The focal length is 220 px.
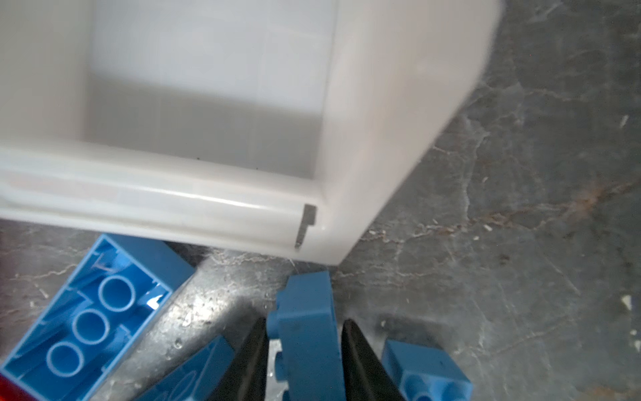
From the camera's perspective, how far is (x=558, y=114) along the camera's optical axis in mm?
105

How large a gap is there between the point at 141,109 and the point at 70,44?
2.8cm

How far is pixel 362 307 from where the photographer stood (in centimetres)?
11.1

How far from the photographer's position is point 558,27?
0.10m

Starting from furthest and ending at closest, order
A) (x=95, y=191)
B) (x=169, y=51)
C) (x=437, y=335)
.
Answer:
(x=437, y=335), (x=169, y=51), (x=95, y=191)

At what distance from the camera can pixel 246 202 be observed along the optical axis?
61mm

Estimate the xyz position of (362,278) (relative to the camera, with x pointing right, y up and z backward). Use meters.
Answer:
(0.027, -0.036, -0.109)

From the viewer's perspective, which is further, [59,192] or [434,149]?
[434,149]

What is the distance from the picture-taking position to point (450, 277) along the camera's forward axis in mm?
111

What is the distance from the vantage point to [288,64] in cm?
9.5

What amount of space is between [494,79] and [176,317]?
0.596 ft

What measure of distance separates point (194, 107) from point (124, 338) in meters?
0.09

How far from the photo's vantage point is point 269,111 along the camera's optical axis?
0.10 meters

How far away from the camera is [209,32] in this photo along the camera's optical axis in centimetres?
9.2

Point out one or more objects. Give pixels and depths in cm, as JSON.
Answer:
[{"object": "upside-down blue lego", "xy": [89, 312], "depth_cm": 8.6}]

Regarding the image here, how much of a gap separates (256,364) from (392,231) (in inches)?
2.99

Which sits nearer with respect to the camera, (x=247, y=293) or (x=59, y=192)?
(x=59, y=192)

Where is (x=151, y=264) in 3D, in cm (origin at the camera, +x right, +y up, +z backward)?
(-5.8, -2.2, -8.4)
